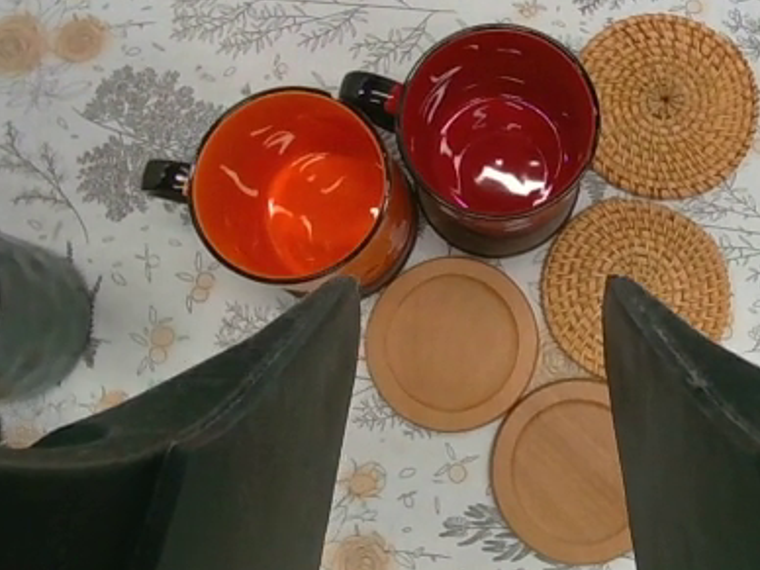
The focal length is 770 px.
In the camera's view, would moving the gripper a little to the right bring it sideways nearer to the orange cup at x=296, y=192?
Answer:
no
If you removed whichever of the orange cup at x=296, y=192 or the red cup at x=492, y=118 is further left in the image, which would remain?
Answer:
the red cup
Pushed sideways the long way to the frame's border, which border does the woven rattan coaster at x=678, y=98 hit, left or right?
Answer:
left
